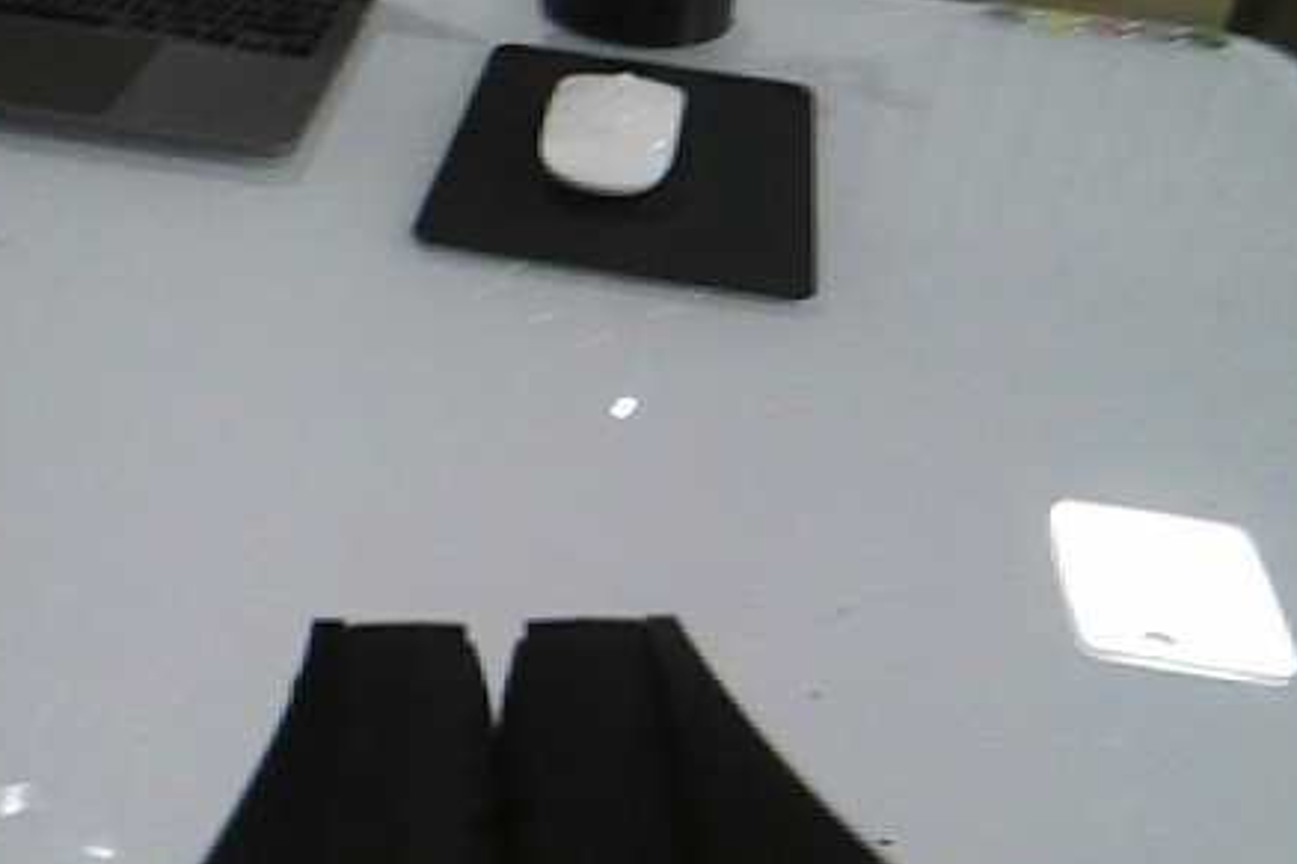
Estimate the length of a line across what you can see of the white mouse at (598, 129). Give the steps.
Real size ≈ 5.8 cm
Edges: (543, 119), (674, 145)
Size in pixels = √((674 - 543)² + (145 - 119)²) = 134 px
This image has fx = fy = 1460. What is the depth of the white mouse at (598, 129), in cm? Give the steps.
Distance from the camera = focal length × real size / size in pixels = 1460 × 5.8 / 134 = 63.2 cm
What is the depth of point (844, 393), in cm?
52.6
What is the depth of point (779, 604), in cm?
43.2
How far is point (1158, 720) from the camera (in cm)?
40.7
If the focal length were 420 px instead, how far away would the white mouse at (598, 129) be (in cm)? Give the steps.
Distance from the camera = focal length × real size / size in pixels = 420 × 5.8 / 134 = 18.2 cm
